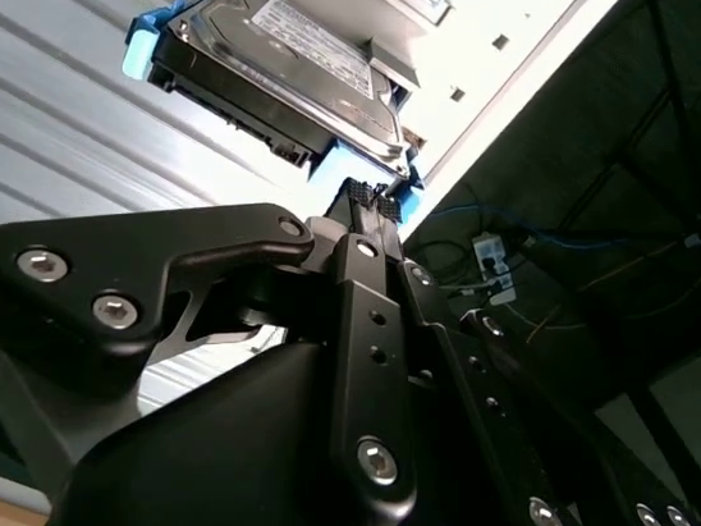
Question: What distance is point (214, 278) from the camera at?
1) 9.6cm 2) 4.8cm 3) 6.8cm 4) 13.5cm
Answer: 1

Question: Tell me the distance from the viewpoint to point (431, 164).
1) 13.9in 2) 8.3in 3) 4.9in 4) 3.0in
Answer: 1

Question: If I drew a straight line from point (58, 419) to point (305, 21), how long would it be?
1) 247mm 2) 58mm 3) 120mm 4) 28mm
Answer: 1

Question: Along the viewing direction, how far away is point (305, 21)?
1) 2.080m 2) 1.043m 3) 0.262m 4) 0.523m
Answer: 3

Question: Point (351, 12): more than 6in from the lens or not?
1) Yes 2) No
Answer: 1

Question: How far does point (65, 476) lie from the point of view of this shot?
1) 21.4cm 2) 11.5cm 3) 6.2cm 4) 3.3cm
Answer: 3

